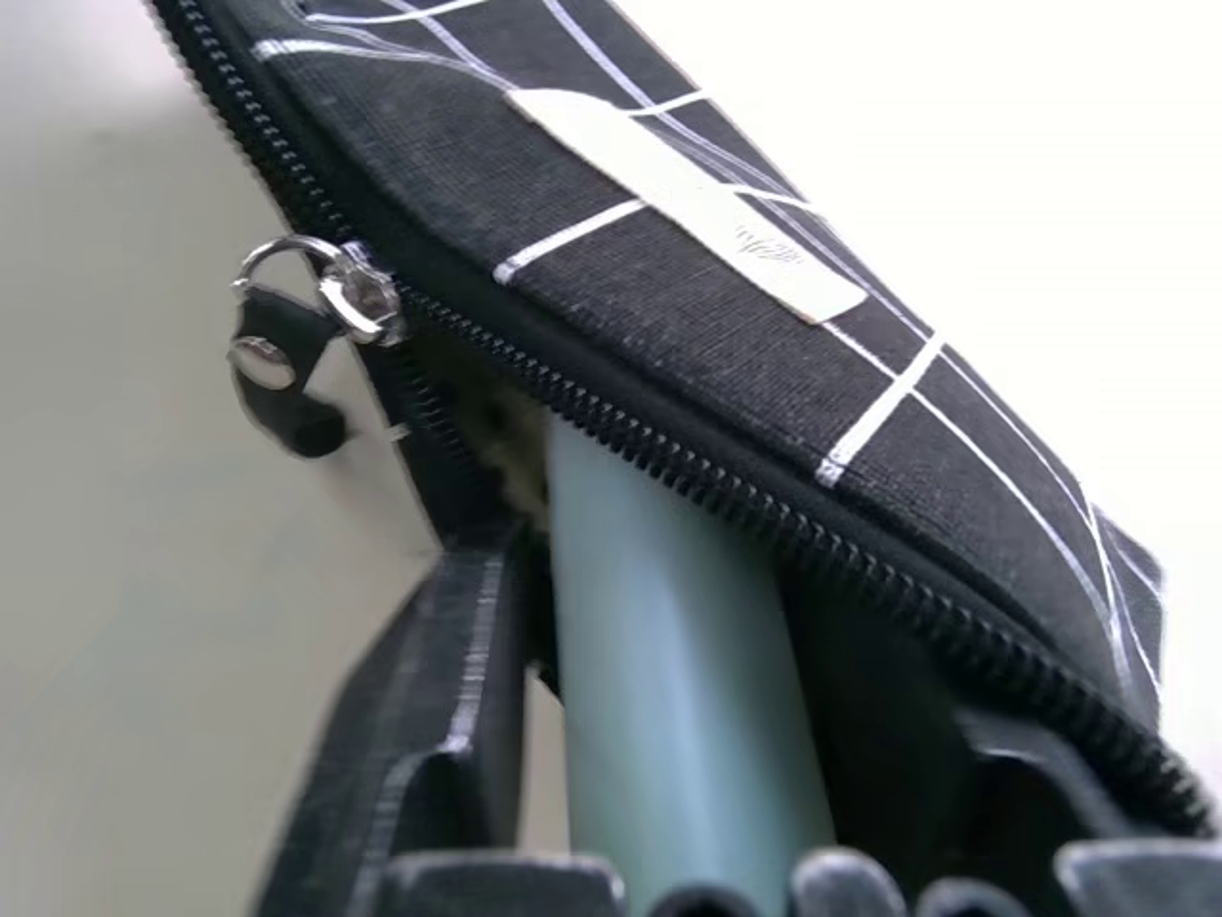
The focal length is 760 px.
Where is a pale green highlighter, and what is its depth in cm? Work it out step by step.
Pixel: (667, 669)
Edges: (560, 673), (793, 658)
Span in the image = √((793 - 560)² + (673 - 658)²) = 233 px
Actual span ≈ 2.3 cm
Depth = focal length × actual span / span in the image = 760 × 2.3 / 233 = 7.5 cm
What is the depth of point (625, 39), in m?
0.16
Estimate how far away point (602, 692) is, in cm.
7.2
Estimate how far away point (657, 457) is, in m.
0.07
